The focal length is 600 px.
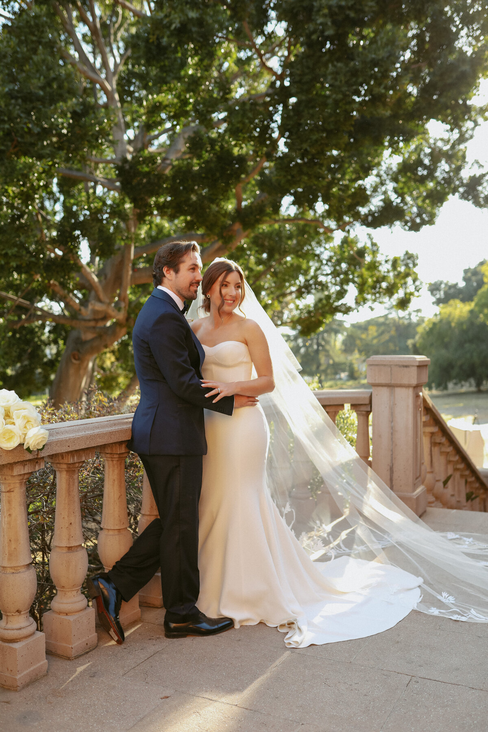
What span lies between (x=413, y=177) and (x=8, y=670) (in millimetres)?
12123

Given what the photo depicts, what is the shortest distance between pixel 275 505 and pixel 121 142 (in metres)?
9.58

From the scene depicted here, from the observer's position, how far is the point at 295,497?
442 cm

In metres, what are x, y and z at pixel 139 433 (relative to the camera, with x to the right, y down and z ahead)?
(-0.56, 0.37, 3.24)

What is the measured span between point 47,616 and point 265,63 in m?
8.73

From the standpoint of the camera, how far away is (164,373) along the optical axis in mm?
3105

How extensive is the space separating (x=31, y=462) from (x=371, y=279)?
12486 mm

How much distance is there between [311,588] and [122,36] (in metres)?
12.5

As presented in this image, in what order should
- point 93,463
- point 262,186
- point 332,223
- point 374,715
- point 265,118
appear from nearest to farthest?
point 374,715 < point 93,463 < point 265,118 < point 262,186 < point 332,223

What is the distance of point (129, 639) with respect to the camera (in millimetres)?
3234

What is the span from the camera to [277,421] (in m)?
4.25

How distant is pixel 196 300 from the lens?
162 inches

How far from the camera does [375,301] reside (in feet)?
47.8

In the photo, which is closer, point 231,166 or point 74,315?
point 231,166

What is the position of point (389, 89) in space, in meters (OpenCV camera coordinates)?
(2.03, -3.87, 8.38)

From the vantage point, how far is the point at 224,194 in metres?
10.7

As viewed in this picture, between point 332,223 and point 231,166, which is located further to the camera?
point 332,223

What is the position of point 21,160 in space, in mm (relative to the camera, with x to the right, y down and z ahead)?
(-3052, -2817, 8227)

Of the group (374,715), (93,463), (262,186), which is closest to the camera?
(374,715)

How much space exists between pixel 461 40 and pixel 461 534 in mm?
7854

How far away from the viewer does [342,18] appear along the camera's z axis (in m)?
8.02

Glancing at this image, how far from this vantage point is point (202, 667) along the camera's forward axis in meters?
2.91

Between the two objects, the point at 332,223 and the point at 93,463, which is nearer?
the point at 93,463
